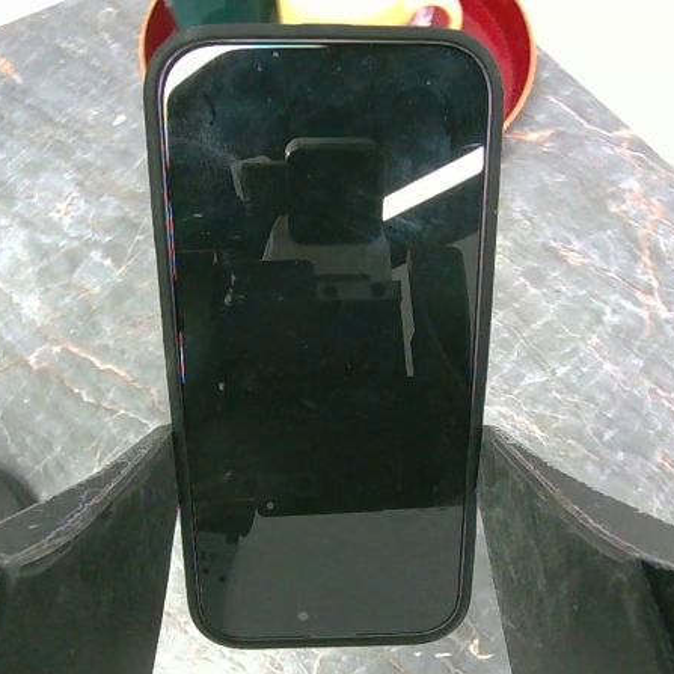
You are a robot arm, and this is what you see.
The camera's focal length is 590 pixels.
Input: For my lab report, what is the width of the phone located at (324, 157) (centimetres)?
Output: 7.4 centimeters.
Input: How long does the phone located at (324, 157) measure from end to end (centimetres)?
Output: 14.8 centimeters.
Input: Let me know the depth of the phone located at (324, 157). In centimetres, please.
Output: 12.4 centimeters.
